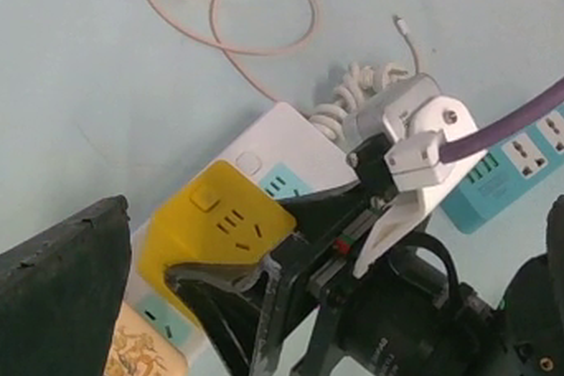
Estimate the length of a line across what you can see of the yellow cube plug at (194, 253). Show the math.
Real span ≈ 7.7 cm
Edge pixels: (159, 293), (255, 186)
Span in the image = √((255 − 159)² + (293 − 186)²) = 144 px
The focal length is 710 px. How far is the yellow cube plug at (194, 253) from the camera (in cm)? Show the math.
Distance = focal length × real span ÷ span in the image = 710 × 7.7 ÷ 144 = 38.0 cm
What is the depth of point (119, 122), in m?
0.491
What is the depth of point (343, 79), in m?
0.569
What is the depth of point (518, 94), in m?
0.659
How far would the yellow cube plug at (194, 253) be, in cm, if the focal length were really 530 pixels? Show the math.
Distance = focal length × real span ÷ span in the image = 530 × 7.7 ÷ 144 = 28.3 cm
